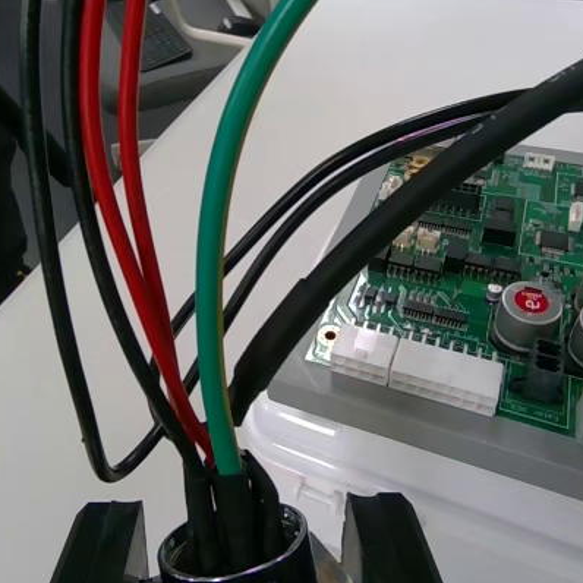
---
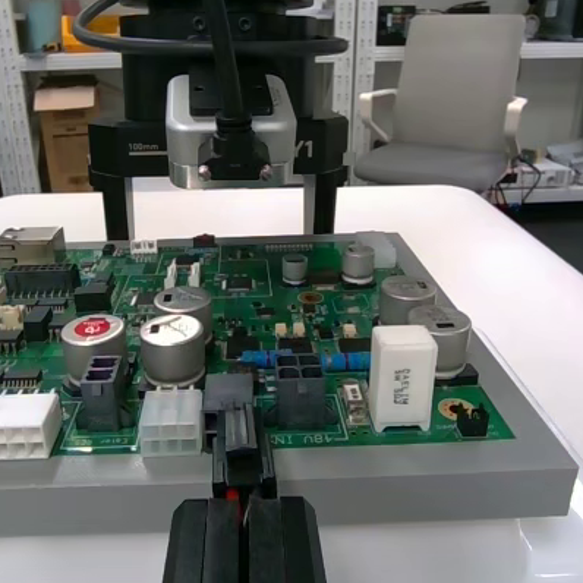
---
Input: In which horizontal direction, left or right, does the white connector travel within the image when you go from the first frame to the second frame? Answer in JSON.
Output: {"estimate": "left"}
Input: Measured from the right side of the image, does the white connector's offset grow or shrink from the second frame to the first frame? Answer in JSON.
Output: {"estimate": "shrink"}
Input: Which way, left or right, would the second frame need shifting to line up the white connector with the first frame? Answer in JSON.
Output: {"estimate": "right"}
